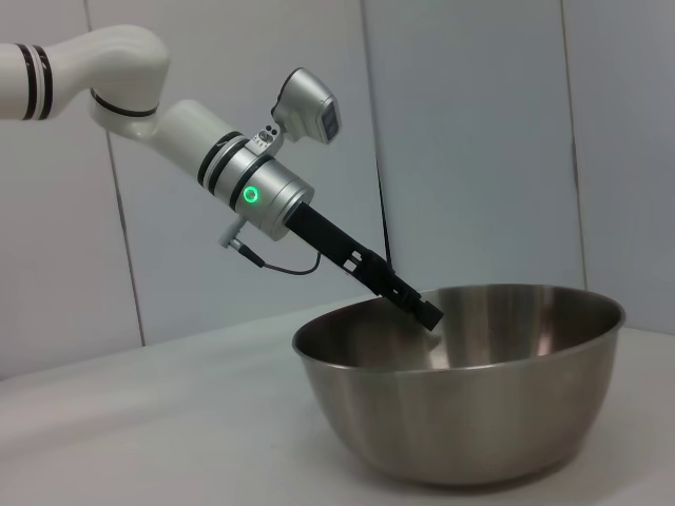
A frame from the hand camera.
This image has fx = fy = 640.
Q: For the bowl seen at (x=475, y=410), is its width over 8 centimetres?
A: yes
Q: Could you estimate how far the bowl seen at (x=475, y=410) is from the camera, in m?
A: 0.350 metres
